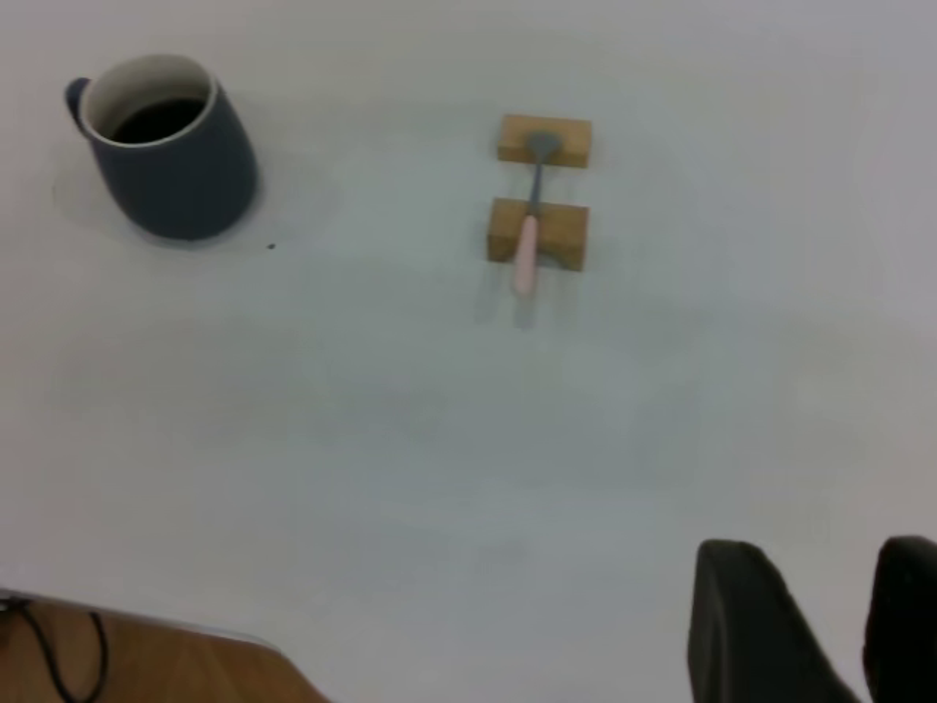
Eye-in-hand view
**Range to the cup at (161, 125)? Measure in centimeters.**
57.9 cm

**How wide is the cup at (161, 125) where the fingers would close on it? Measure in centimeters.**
8.7 cm

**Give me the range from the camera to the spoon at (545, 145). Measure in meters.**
0.610 m

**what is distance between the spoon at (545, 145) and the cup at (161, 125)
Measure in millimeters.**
252 mm

